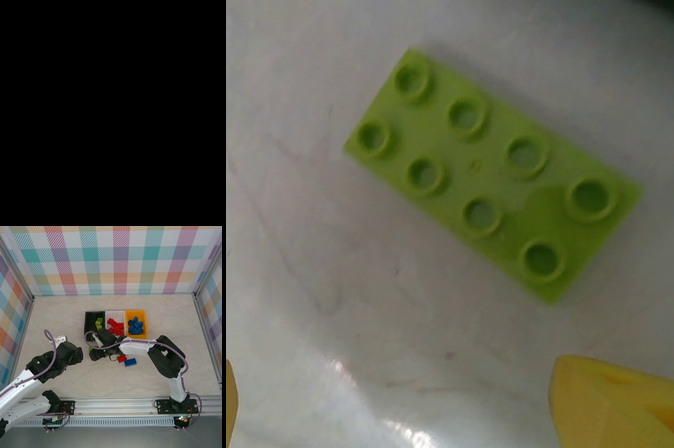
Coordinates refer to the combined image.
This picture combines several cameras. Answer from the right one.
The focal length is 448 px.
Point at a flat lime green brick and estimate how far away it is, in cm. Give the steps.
Pixel: (495, 172)
Endpoints: (375, 99), (599, 248)
Size in pixels = √((599 - 375)² + (248 - 99)²) = 269 px
True size ≈ 6.1 cm
Depth = focal length · true size / size in pixels = 448 · 6.1 / 269 = 10.2 cm
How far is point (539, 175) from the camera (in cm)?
9.6
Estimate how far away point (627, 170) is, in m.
0.100
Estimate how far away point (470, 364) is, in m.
0.111
